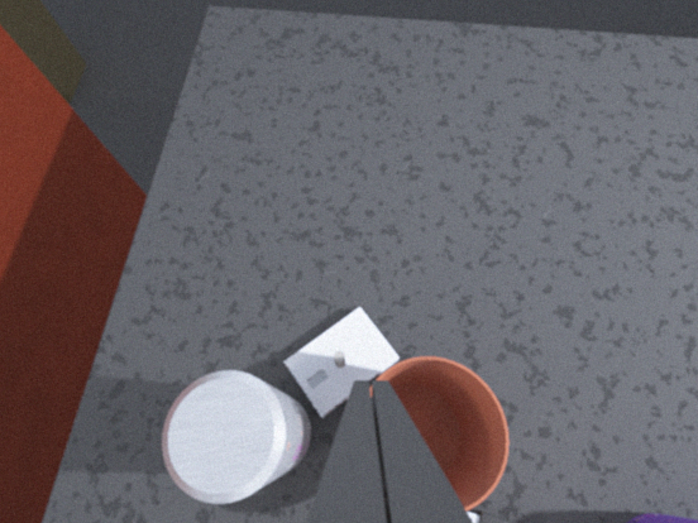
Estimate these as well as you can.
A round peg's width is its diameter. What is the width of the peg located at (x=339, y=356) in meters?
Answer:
around 0.007 m
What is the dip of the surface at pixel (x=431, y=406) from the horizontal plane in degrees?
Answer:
around 0 deg
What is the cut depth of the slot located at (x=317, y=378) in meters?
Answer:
around 0.005 m
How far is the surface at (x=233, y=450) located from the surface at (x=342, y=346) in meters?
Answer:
around 0.142 m
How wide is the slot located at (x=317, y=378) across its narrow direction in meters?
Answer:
around 0.008 m
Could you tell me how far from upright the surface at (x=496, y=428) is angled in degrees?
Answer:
around 2 deg
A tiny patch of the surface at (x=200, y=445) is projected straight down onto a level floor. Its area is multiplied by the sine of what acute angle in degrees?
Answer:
around 90 deg
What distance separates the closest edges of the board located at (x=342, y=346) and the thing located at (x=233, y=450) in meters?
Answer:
around 0.007 m
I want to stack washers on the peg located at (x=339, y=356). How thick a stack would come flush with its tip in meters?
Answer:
around 0.029 m
